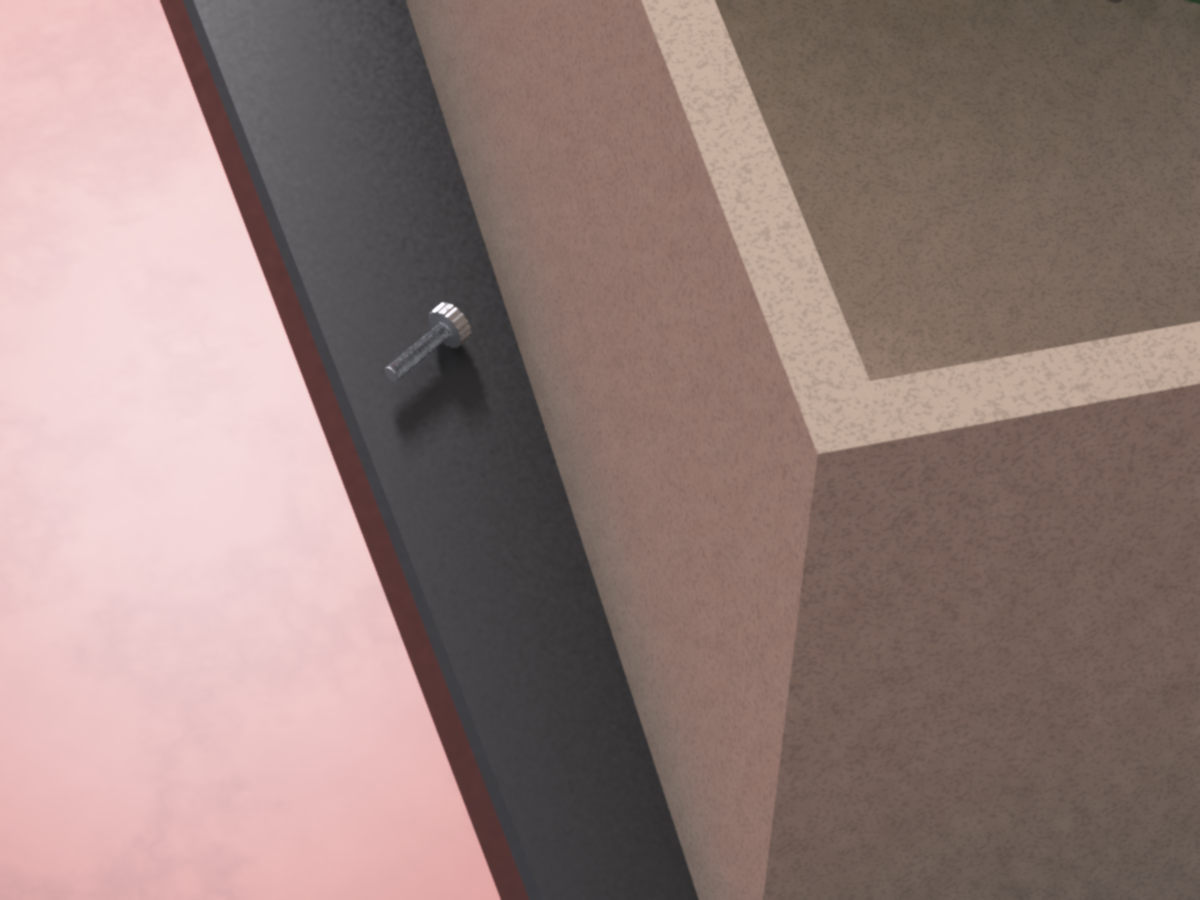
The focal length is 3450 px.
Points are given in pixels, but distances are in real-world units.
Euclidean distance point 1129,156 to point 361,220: 174 mm
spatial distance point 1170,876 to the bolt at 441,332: 202 mm
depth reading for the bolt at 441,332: 736 mm
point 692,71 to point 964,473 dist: 84 mm
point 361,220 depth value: 765 mm
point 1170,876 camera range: 629 mm
